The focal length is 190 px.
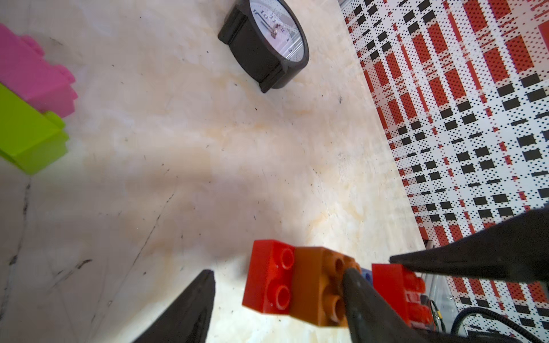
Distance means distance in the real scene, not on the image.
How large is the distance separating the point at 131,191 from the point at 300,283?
12.1 centimetres

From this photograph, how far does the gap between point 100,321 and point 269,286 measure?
97 millimetres

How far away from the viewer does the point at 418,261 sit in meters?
0.120

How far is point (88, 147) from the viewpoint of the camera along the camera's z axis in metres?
0.120

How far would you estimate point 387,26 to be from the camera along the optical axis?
0.543 m

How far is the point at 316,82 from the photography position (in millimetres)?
340

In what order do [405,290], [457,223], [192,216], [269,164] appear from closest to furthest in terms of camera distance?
[405,290] < [192,216] < [269,164] < [457,223]

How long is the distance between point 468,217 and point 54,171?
2.446 ft

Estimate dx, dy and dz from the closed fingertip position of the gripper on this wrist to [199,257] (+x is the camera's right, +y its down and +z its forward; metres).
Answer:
(-0.059, 0.012, 0.051)

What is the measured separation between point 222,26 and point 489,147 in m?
0.615

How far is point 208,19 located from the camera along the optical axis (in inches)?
8.29

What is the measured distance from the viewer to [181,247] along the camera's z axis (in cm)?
14.0

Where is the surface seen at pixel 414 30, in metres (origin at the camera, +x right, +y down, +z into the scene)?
(0.360, -0.342, 0.504)

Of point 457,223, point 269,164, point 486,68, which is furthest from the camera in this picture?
point 457,223

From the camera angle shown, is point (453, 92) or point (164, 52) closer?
point (164, 52)

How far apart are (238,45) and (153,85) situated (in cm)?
10.5

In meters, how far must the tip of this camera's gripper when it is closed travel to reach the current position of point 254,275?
0.014

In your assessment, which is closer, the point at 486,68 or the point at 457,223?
the point at 486,68

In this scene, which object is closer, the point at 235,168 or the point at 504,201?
the point at 235,168

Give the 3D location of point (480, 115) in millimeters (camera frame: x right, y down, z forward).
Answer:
(476, -119, 451)

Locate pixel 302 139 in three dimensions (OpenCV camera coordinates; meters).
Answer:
(0.035, -0.039, 0.269)

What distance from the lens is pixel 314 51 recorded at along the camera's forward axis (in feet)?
1.193

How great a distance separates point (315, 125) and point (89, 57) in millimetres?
253

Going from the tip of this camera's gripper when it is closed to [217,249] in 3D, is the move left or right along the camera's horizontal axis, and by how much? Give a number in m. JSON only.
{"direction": "left", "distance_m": 0.048}

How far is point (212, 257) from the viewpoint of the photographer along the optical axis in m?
0.153

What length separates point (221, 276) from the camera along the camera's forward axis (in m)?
0.154

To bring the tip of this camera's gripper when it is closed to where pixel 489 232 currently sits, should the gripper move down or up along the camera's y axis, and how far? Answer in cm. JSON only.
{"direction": "up", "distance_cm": 2.0}
